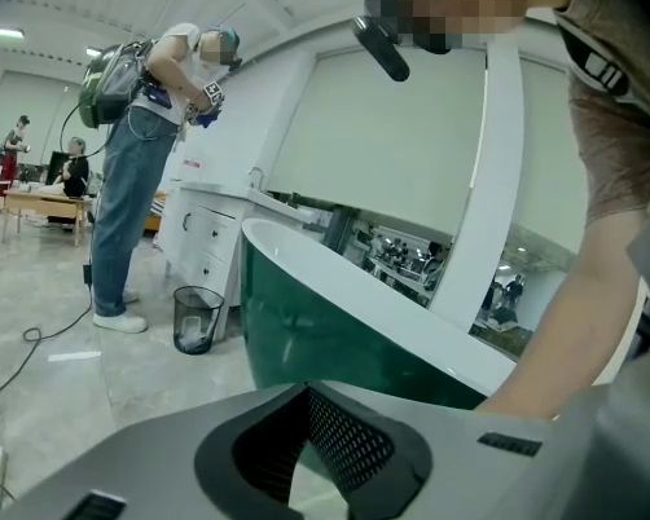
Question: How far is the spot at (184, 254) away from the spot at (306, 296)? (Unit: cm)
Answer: Approximately 117.4 centimetres.

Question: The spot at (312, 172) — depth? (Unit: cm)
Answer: Approximately 142.7 centimetres.

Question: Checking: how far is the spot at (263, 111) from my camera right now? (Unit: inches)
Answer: Approximately 62.4 inches.

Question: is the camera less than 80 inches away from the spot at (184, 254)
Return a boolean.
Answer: True

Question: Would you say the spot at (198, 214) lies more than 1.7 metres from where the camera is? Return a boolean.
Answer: False

